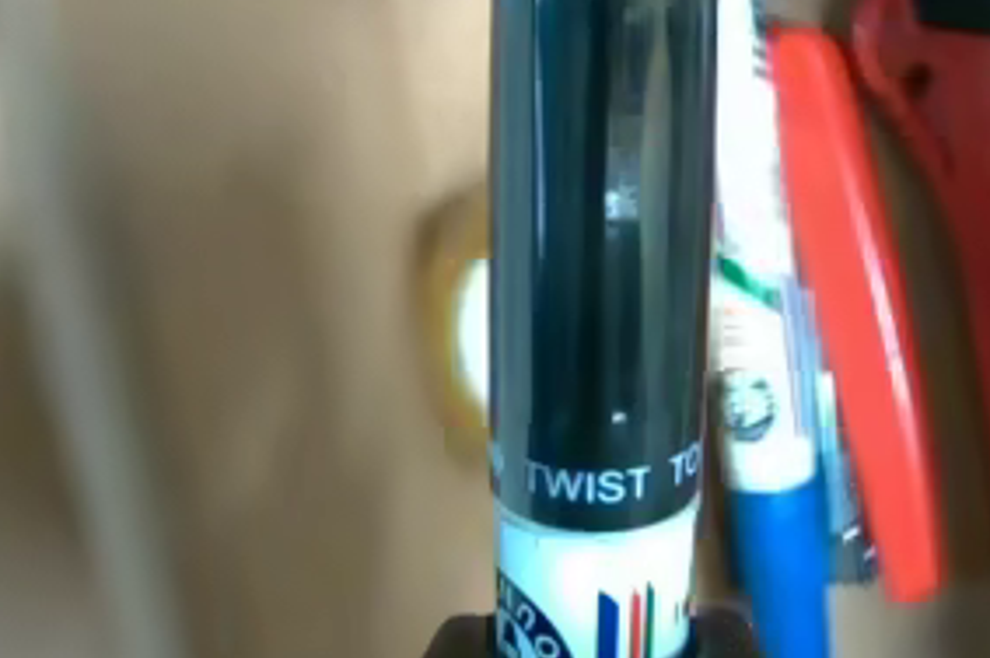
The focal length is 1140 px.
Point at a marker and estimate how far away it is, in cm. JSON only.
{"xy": [599, 204], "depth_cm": 7.2}
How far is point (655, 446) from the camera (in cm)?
7.7
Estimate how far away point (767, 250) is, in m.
0.190
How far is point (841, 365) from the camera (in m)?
0.197
